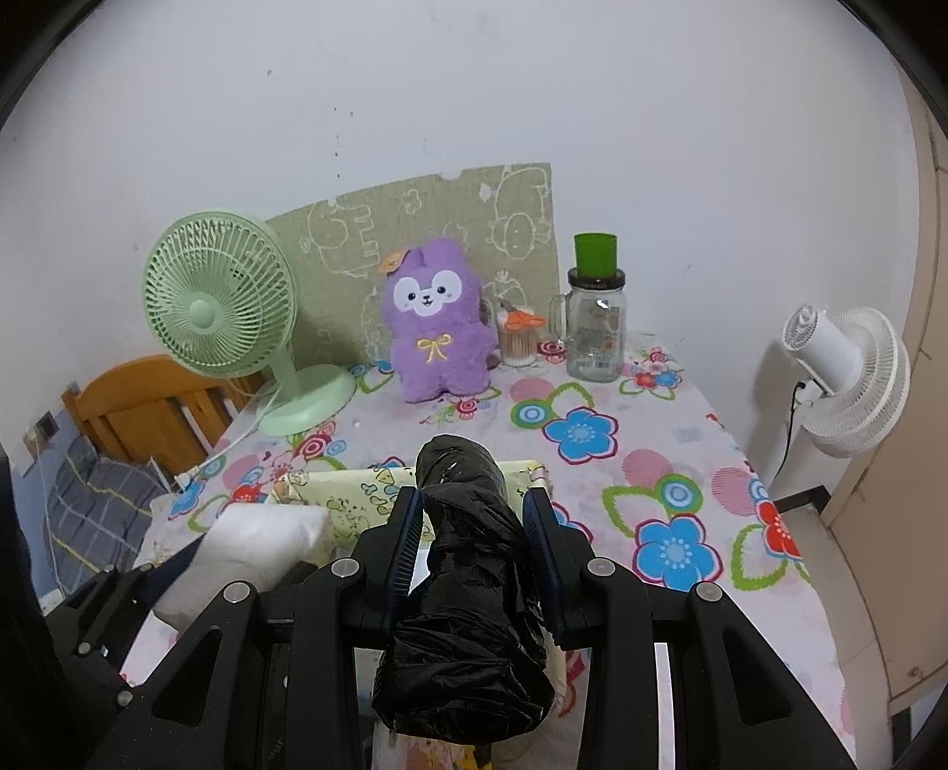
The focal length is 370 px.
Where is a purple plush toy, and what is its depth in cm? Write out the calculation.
Position in the image: (442, 343)
Endpoints: (390, 328), (479, 313)
Size in the image = sqrt((479 - 390)^2 + (328 - 313)^2) = 90 px
True size ≈ 11.9 cm
Depth = focal length * true size / size in the image = 370 * 11.9 / 90 = 48.9 cm
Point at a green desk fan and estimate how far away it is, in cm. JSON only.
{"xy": [218, 289], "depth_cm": 31.2}
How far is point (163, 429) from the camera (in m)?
0.680
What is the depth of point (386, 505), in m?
0.253
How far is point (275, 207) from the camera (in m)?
0.456
